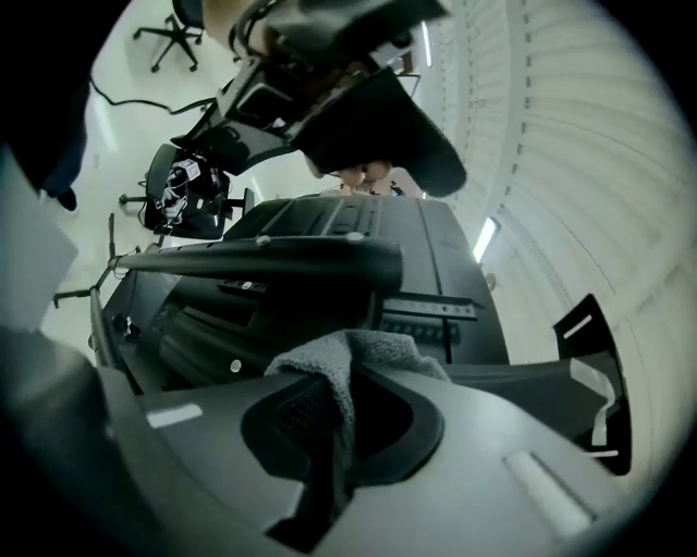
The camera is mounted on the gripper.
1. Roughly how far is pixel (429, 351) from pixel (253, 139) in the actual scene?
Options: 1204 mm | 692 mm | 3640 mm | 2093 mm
1204 mm
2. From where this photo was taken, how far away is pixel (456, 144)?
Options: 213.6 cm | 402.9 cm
213.6 cm
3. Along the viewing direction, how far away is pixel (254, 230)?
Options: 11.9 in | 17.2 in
17.2 in
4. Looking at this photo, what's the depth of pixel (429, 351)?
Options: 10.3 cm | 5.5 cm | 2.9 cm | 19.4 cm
19.4 cm
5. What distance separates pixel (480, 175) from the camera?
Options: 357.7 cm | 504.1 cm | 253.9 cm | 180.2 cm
180.2 cm
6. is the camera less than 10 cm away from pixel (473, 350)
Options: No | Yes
No
